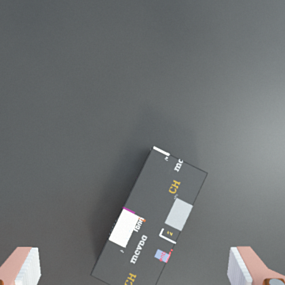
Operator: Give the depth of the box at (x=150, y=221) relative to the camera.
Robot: The camera sees the box at (x=150, y=221) at a depth of 19.1cm.
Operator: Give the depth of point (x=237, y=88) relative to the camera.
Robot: The camera sees point (x=237, y=88) at a depth of 22.7cm.
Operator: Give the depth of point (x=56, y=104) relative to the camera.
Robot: The camera sees point (x=56, y=104) at a depth of 22.3cm.
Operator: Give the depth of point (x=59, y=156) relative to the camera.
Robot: The camera sees point (x=59, y=156) at a depth of 22.0cm.
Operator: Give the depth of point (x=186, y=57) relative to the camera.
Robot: The camera sees point (x=186, y=57) at a depth of 22.8cm.
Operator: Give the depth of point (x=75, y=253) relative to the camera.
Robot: The camera sees point (x=75, y=253) at a depth of 21.5cm.
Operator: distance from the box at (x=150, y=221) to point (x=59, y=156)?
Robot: The real-world distance between the box at (x=150, y=221) and point (x=59, y=156) is approximately 8.3cm.
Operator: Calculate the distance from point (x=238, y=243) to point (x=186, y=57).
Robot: The vector from point (x=238, y=243) to point (x=186, y=57) has a length of 14.5cm.
